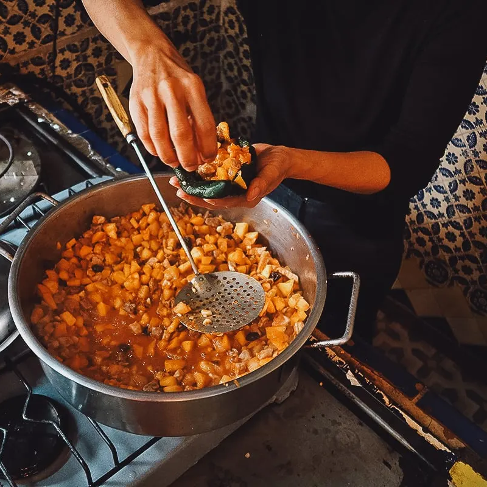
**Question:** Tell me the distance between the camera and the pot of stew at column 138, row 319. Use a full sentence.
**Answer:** Seen from the camera, the pot of stew at column 138, row 319 lies at a depth of 38.6 in.

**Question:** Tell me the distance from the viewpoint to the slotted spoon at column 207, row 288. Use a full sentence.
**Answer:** From the lens, the slotted spoon at column 207, row 288 is about 38.9 in away.

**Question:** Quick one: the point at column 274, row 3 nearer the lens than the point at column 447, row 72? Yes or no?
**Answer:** No.

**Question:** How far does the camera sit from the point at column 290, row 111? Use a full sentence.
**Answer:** Looking through the camera, the point at column 290, row 111 is about 47.1 in away.

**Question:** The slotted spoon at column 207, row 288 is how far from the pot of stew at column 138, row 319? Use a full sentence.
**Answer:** distance from the pot of stew at column 138, row 319 to the slotted spoon at column 207, row 288 is roughly 4.2 in

